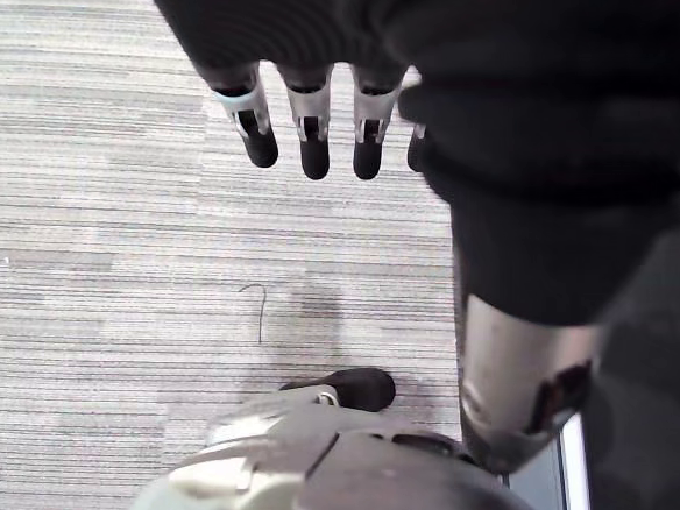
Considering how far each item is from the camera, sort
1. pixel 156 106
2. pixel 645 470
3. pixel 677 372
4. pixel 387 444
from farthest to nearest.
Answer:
1. pixel 156 106
2. pixel 677 372
3. pixel 645 470
4. pixel 387 444

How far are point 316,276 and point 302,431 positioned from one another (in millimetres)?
379

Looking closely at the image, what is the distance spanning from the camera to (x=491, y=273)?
2.74 inches

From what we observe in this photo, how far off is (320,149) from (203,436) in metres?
0.525

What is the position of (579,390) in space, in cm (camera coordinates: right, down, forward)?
(5.5, 3.1, 7.9)

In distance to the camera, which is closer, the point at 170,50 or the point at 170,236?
the point at 170,236

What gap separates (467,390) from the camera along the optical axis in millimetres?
91

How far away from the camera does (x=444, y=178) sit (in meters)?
0.067

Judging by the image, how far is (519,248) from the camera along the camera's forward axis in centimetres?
6.4

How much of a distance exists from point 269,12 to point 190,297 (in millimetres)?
580

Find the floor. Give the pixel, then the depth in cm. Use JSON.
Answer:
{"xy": [110, 235], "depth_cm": 60.4}

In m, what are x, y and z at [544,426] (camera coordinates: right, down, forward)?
(0.051, 0.043, 0.086)

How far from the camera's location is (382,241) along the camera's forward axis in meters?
0.626

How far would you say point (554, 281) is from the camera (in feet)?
0.210

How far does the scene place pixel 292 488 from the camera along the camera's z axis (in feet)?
0.343

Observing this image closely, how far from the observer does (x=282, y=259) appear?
61.1cm

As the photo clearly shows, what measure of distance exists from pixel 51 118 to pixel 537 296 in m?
0.840

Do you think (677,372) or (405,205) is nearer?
(677,372)
